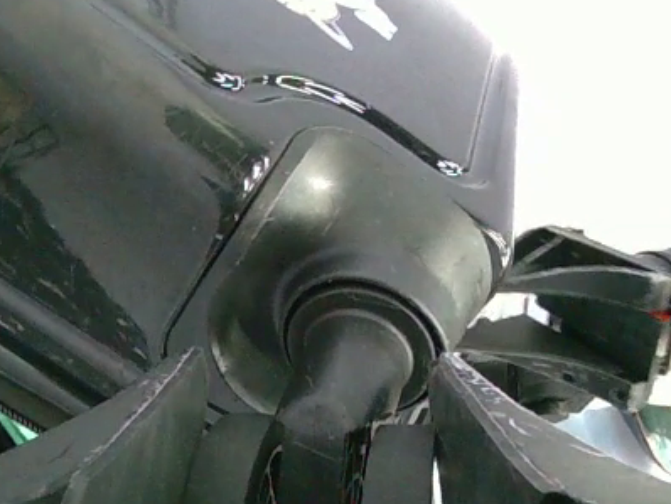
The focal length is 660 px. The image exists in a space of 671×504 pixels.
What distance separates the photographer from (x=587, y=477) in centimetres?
7.5

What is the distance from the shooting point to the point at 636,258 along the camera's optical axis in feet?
1.28

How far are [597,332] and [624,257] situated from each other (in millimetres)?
49

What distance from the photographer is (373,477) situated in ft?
0.39

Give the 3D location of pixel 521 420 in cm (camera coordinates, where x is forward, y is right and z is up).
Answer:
(9.9, 2.8, -2.6)

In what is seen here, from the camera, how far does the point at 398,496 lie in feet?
0.38

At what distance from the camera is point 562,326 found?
42.2 centimetres

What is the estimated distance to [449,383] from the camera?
4.83 inches

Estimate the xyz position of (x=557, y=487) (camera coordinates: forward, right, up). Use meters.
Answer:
(0.071, 0.024, -0.026)

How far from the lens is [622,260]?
1.247 ft

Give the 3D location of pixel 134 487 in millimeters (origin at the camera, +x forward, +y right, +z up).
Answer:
(95, -30, -35)

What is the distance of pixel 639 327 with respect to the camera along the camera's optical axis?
37.0 cm

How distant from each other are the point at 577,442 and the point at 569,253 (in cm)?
34.3

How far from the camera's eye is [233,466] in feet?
0.39
